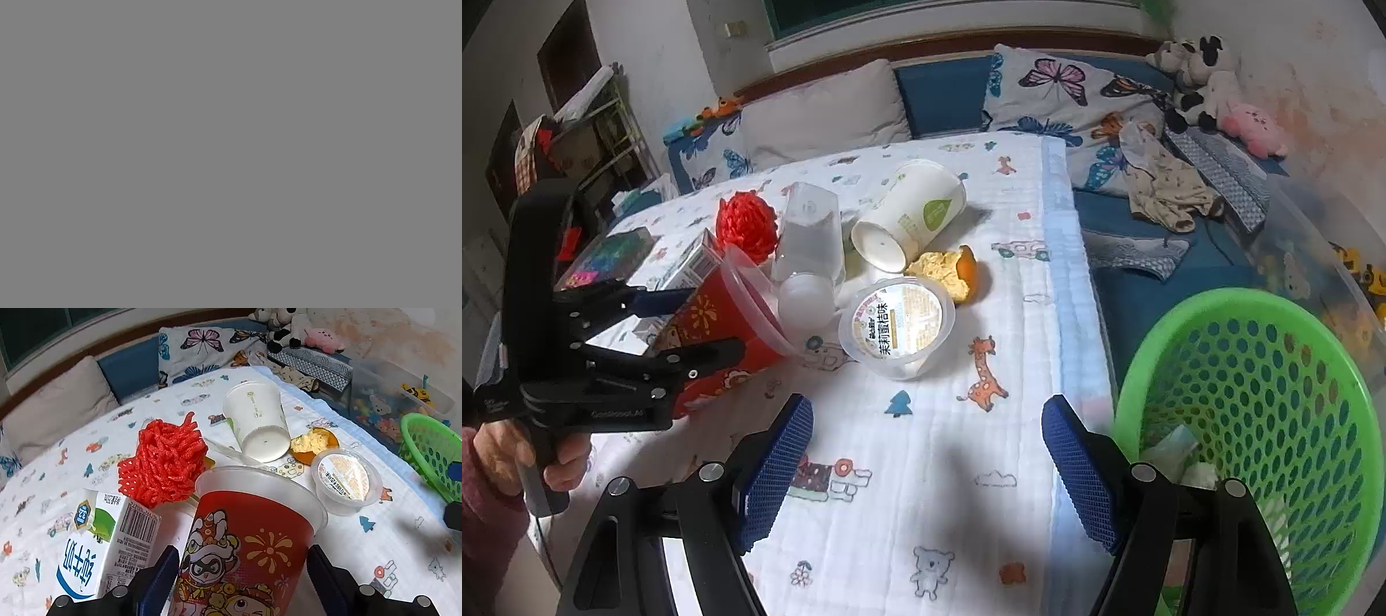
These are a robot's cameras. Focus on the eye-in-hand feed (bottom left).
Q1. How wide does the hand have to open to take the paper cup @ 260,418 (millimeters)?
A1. 59

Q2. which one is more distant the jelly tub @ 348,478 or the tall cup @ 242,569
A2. jelly tub

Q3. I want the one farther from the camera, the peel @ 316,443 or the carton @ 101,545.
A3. peel

